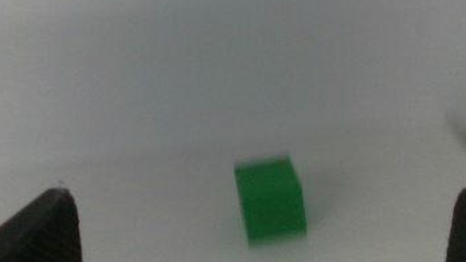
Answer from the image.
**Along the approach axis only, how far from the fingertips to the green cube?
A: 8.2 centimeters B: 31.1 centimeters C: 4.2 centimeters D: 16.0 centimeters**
B

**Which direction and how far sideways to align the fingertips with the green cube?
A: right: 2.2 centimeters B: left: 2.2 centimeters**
A

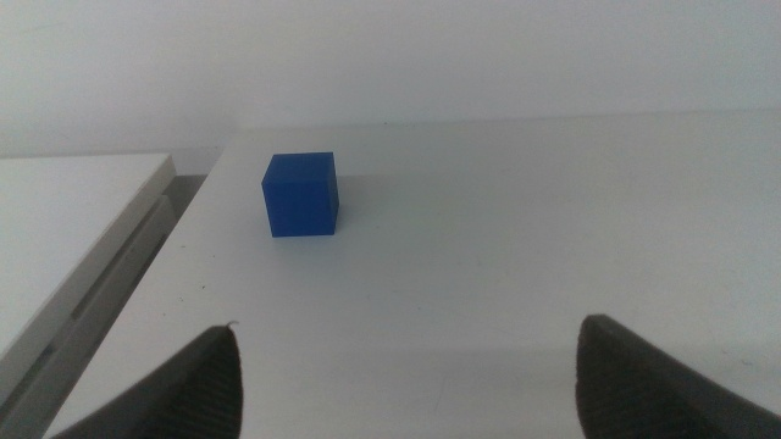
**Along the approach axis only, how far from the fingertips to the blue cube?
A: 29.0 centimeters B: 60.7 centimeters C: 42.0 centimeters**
A

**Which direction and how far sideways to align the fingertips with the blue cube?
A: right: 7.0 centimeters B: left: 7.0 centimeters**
B

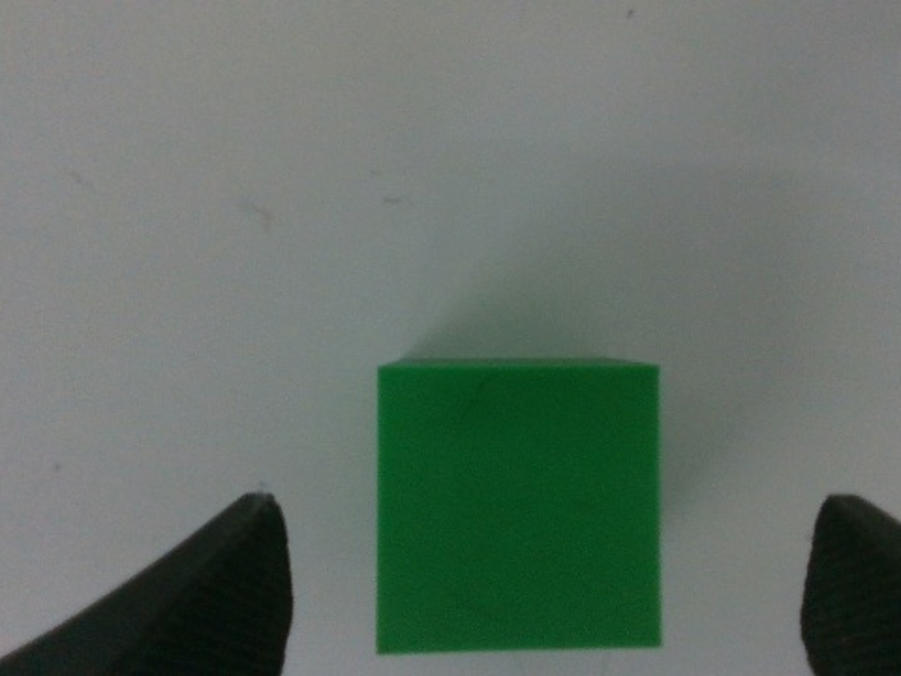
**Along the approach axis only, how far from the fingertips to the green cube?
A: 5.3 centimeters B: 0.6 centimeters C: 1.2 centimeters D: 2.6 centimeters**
D

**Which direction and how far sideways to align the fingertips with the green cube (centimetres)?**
Left: 0.3 centimeters

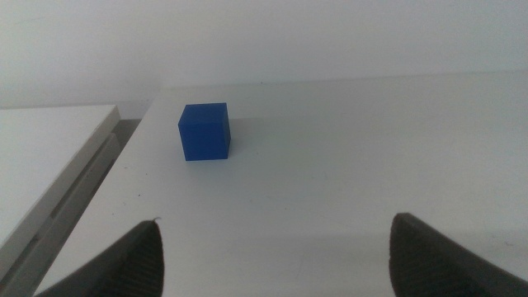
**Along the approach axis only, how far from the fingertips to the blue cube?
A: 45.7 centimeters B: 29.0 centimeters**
B

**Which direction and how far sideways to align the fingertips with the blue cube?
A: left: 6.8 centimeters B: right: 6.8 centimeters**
A

